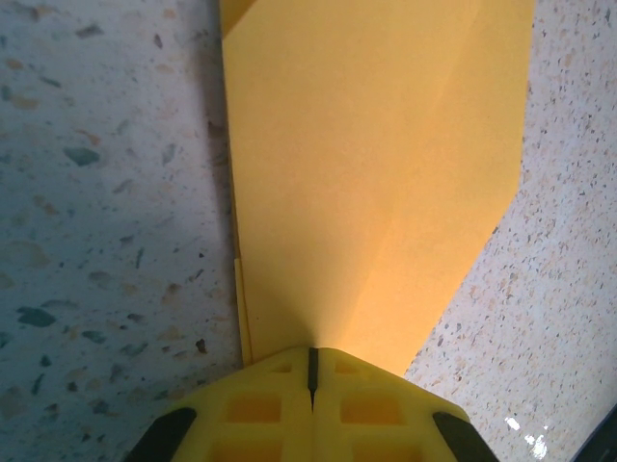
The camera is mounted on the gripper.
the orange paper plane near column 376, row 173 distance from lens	3 inches
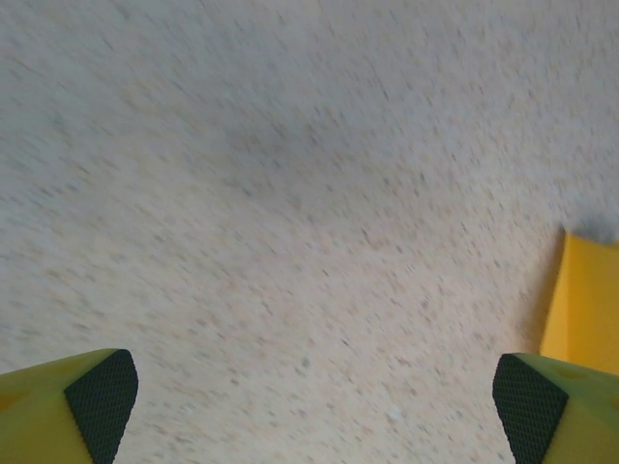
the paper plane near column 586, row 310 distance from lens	10 inches
